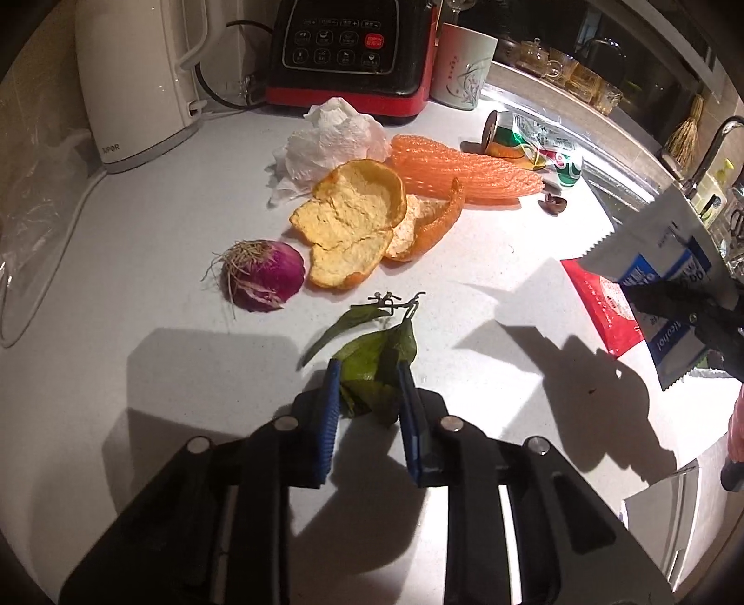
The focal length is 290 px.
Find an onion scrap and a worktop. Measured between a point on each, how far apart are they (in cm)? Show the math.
Onion scrap: at (263, 275), depth: about 13.4 cm
Worktop: at (140, 261), depth: about 14.9 cm
Offset in the image plane: about 10.5 cm
Depth offset = 14.9 - 13.4 = 1.5 cm
Total distance = sqrt(offset in the image plane^2 + depth offset^2) = sqrt(10.5^2 + 1.5^2) = 10.6 cm
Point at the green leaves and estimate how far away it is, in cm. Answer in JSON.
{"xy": [372, 359], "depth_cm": 12.1}
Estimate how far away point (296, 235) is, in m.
0.171
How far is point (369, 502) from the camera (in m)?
0.099
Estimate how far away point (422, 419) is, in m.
0.079
